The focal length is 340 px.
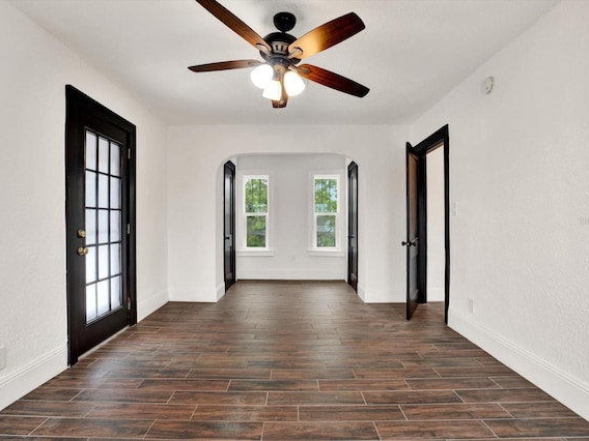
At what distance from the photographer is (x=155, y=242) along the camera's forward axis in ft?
14.1

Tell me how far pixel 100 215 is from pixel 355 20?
2.71 m

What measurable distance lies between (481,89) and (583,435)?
2587 millimetres

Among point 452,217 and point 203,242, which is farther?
point 203,242

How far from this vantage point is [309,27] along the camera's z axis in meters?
2.32

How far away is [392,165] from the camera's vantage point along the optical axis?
4.81 m

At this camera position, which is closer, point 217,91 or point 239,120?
point 217,91

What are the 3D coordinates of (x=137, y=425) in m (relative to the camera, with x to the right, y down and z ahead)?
(-0.88, 1.16, 1.86)

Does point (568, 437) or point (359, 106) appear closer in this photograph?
point (568, 437)

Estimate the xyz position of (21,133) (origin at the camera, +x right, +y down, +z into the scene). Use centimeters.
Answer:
(-179, -57, 214)

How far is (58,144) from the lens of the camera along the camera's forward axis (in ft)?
8.18

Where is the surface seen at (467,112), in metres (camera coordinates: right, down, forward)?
(1.66, -1.04, 3.27)

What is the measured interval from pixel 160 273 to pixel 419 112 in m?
3.96

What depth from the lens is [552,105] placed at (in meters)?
2.24

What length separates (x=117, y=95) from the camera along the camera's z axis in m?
3.32

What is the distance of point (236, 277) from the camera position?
660 centimetres

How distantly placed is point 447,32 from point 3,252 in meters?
3.30

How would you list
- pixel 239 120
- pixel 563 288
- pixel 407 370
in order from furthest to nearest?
1. pixel 239 120
2. pixel 407 370
3. pixel 563 288

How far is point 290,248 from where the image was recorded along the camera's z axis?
6590 mm

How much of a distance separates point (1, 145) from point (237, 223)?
4693mm

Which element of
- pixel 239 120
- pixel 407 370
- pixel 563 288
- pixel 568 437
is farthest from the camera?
pixel 239 120

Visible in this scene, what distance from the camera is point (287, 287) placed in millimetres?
5842

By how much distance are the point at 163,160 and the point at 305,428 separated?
3865mm
